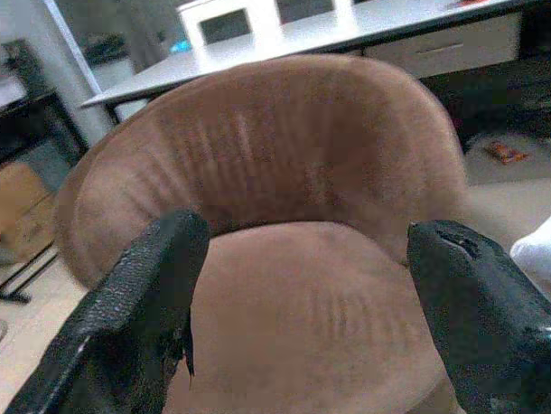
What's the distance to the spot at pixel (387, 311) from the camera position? 607 mm
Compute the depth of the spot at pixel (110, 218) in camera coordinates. 795 mm
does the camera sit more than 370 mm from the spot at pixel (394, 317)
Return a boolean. True
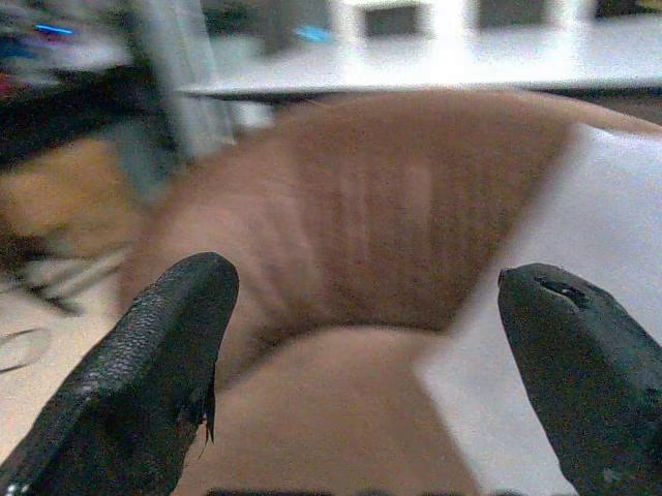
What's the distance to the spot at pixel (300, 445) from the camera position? 551 mm
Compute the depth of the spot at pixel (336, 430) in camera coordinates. 561 mm
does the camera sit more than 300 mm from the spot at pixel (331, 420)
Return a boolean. True
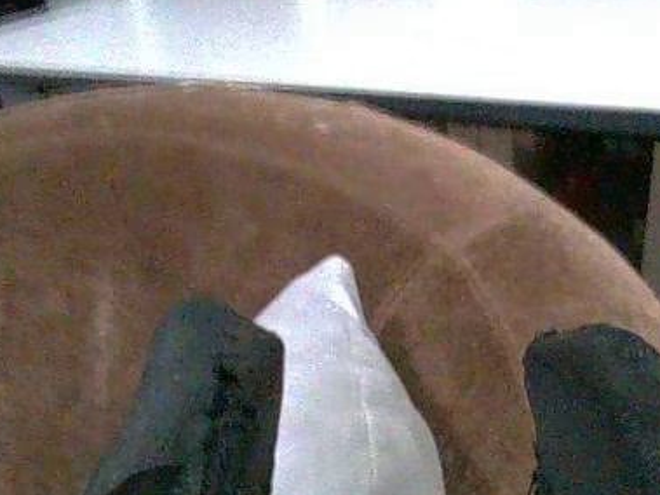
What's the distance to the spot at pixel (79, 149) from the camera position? 503 mm
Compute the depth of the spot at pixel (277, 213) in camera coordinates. 408 mm
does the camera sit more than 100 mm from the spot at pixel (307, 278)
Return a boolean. True
